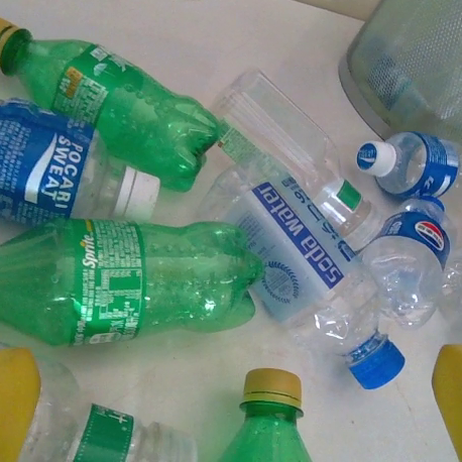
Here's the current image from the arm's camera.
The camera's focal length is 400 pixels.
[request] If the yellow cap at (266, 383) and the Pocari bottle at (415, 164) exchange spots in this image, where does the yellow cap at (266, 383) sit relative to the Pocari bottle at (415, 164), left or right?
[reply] Right
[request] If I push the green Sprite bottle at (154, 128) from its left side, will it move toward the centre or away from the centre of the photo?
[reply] Toward the centre
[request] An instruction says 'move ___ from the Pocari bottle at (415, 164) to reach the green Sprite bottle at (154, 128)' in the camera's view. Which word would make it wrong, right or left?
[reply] Right
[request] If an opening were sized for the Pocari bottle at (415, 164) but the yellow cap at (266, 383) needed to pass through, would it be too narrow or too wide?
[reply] Too wide
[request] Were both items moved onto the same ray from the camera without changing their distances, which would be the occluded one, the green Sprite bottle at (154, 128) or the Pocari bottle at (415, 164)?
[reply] The Pocari bottle
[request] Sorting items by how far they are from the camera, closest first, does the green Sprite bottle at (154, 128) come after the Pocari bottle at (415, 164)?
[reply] No
